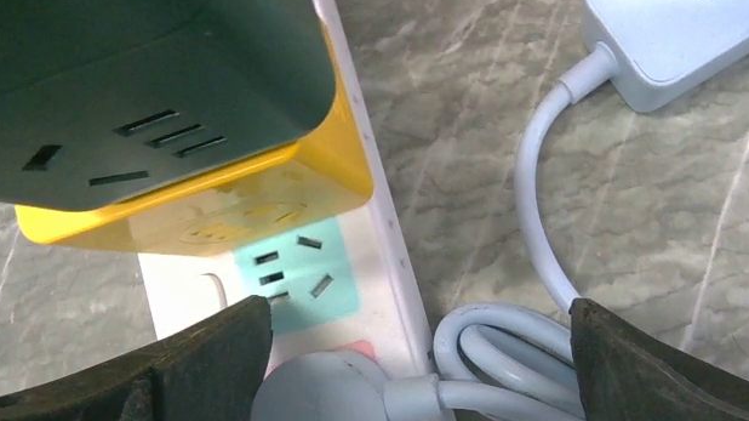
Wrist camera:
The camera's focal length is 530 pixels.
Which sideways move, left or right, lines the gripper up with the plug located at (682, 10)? right
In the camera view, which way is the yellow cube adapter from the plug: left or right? left
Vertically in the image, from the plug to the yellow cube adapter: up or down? down
